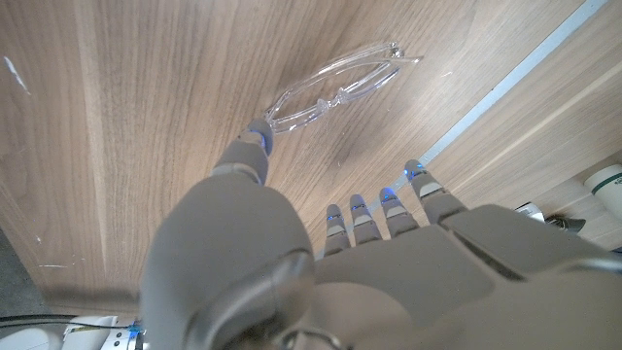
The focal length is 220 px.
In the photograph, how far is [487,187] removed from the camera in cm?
34.9

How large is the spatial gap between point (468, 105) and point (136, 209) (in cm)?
43.4

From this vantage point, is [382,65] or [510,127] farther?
[510,127]

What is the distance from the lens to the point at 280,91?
206mm

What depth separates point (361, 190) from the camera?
31.9 cm

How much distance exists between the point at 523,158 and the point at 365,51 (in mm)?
295

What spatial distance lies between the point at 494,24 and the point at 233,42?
0.732 feet

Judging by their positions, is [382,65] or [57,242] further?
[57,242]

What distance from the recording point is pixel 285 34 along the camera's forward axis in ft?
0.57

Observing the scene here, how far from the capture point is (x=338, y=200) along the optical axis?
13.05 inches

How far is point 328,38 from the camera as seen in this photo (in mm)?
181

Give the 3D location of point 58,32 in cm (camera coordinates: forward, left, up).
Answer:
(15.9, 18.7, 10.4)

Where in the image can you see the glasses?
(330,87)

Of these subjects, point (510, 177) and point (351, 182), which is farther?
point (510, 177)

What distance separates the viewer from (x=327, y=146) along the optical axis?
0.26 m

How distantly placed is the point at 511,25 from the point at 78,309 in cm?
88.5

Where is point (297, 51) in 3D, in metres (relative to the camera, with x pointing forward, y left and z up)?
(0.184, 0.012, 0.106)

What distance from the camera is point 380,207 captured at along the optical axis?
0.34 metres
